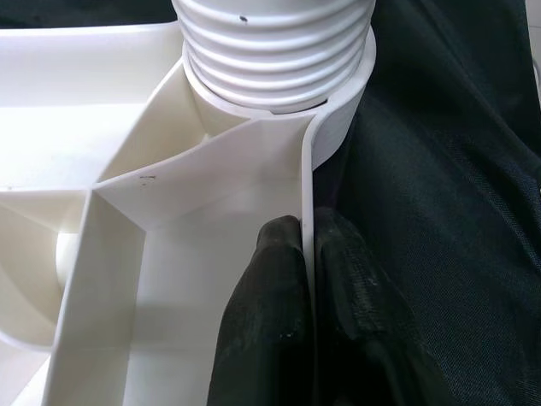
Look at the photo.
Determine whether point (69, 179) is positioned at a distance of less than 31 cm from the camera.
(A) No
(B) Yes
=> B
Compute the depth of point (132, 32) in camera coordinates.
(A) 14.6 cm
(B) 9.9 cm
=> A
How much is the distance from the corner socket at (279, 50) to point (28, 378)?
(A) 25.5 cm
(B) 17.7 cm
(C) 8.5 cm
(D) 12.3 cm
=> D
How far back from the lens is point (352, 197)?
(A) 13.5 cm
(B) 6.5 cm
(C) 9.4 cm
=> A
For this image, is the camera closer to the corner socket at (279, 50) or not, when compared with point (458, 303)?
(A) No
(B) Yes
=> B
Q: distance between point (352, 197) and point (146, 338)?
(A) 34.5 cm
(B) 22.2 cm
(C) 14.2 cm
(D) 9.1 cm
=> D
